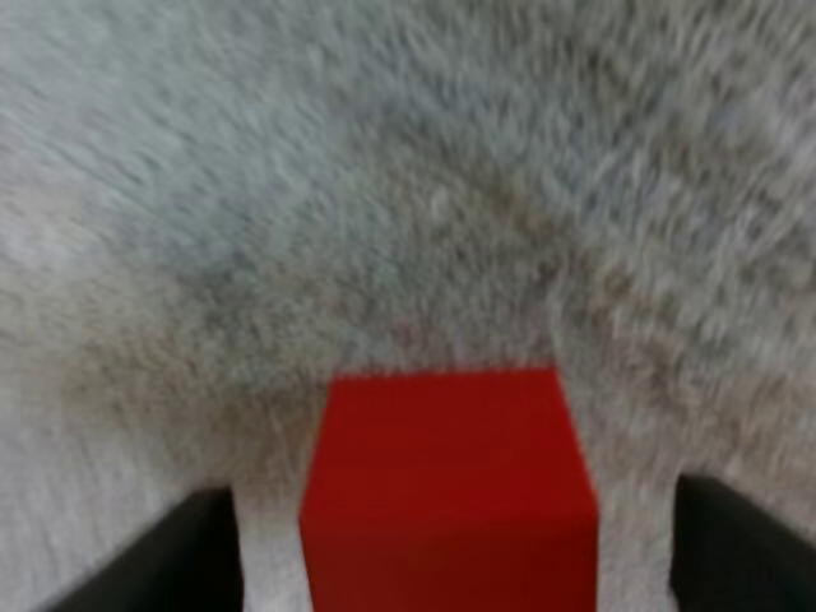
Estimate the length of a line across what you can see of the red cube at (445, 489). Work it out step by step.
Actual span ≈ 3.7 cm
Opposite edges: (306, 489), (592, 489)
Apparent span = 592 - 306 = 286 px
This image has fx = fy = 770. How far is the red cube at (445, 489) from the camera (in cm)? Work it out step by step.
Distance from the camera = focal length × actual span / apparent span = 770 × 3.7 / 286 = 10.0 cm
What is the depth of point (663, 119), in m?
0.113
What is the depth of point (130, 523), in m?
0.148
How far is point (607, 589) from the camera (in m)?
0.157
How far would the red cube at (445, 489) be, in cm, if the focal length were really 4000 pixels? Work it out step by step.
Distance from the camera = focal length × actual span / apparent span = 4000 × 3.7 / 286 = 51.7 cm
